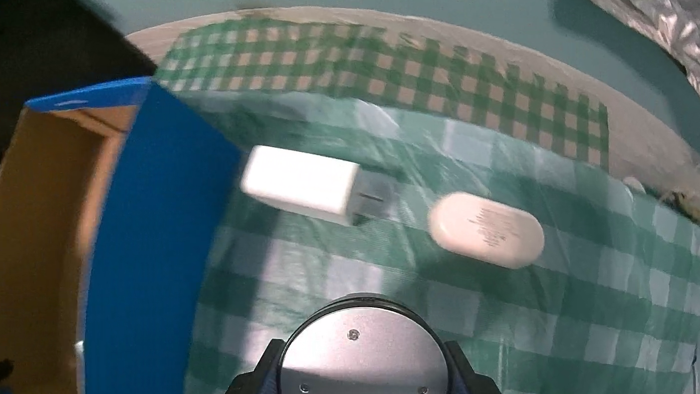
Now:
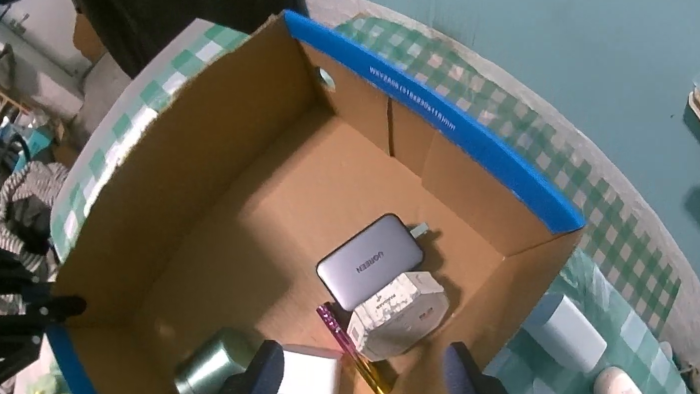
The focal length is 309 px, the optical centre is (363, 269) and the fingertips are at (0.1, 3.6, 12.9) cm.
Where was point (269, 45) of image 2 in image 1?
[32, 127]
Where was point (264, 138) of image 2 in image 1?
[70, 184]
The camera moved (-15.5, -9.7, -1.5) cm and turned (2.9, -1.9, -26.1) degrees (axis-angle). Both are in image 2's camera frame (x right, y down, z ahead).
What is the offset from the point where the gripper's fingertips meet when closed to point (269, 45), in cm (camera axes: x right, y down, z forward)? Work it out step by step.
Match in image 1: (32, 127)
Lens distortion: too large to triangulate
Estimated depth ~ 16.6 cm
Right of the camera ~ -6.6 cm
Down from the camera ~ -15.6 cm
From the fingertips = (right, down, depth) - fingertips = (-6.6, -15.6, 16.6) - (0.1, 3.6, 12.9) = (-6.7, -19.2, 3.7) cm
If I closed now, would that point be between the fingertips? no
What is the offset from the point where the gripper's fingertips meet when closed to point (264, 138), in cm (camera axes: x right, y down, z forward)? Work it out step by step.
Match in image 1: (70, 184)
Lens distortion: too large to triangulate
Estimated depth ~ 24.3 cm
Right of the camera ~ -8.7 cm
Down from the camera ~ -11.5 cm
From the fingertips = (right, down, depth) - fingertips = (-8.7, -11.5, 24.3) - (0.1, 3.6, 12.9) = (-8.8, -15.1, 11.4) cm
If I closed now, would that point be between the fingertips? no
